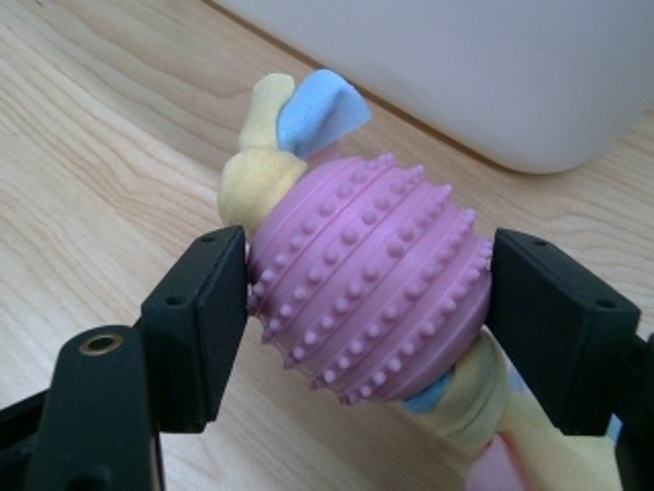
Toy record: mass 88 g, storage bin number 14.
Input: Give me the depth of the surface at 642,189. (in mm) Roughly is fine. Reply in plain English.
Output: Close to 185 mm.
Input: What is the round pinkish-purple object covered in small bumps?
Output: A studded ball toy
Input: I'd like the distance from the camera to the pink studded ball toy at 370,293. (in mm) Roughly is fine. Reply in plain English.
Output: 87 mm or so.
Input: Please tell me the depth of the surface at 387,64 as seen from the camera. (in mm) Roughly is fine. Reply in plain English.
Output: The depth is 174 mm.
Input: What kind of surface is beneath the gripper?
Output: It is a light surface with a wood-grain pattern.
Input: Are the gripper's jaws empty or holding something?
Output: The jaws are holding something between them.
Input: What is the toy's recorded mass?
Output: 88 g
